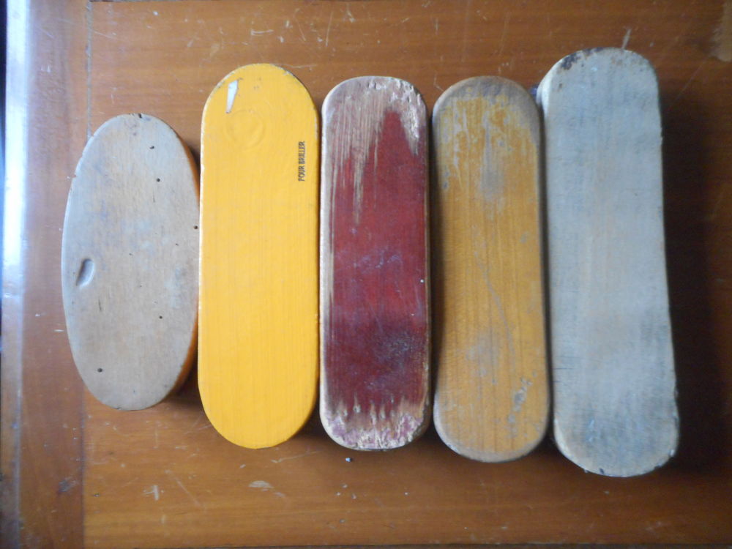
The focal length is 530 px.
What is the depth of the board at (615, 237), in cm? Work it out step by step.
Edges: (596, 48), (618, 477)
Real span across the line of sight ≈ 20.9 cm
Apparent span = sqrt((618 - 596)^2 + (477 - 48)^2) = 430 px
Distance from the camera = focal length * real span / apparent span = 530 * 20.9 / 430 = 25.8 cm
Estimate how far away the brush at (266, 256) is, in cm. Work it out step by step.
Edges: (261, 63), (257, 448)
Real span across the line of sight ≈ 18.8 cm
Apparent span = sqrt((261 - 257)^2 + (448 - 63)^2) = 385 px
Distance from the camera = focal length * real span / apparent span = 530 * 18.8 / 385 = 25.9 cm
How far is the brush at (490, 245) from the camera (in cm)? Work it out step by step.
Edges: (487, 76), (492, 463)
Real span across the line of sight ≈ 18.9 cm
Apparent span = sqrt((492 - 487)^2 + (463 - 76)^2) = 387 px
Distance from the camera = focal length * real span / apparent span = 530 * 18.9 / 387 = 25.9 cm
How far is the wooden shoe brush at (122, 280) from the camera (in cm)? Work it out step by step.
Edges: (130, 114), (130, 411)
Real span across the line of sight ≈ 14.7 cm
Apparent span = 411 - 114 = 297 px
Distance from the camera = focal length * real span / apparent span = 530 * 14.7 / 297 = 26.2 cm
